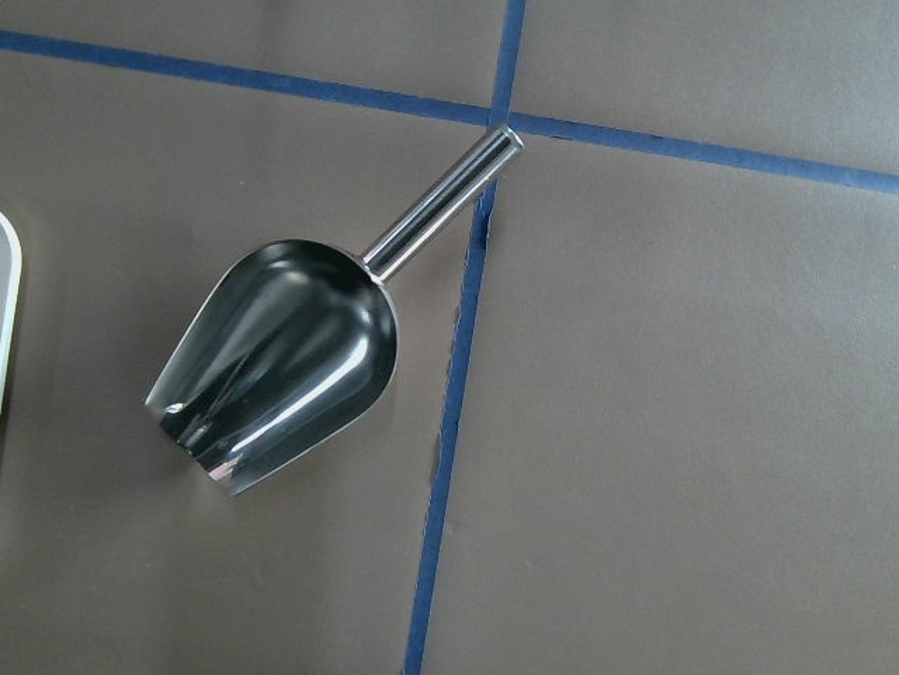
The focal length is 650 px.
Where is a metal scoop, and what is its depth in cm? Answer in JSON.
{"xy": [285, 355], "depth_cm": 33.0}
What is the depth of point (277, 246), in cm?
31.6
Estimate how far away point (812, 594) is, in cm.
37.7
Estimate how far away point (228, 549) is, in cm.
36.4
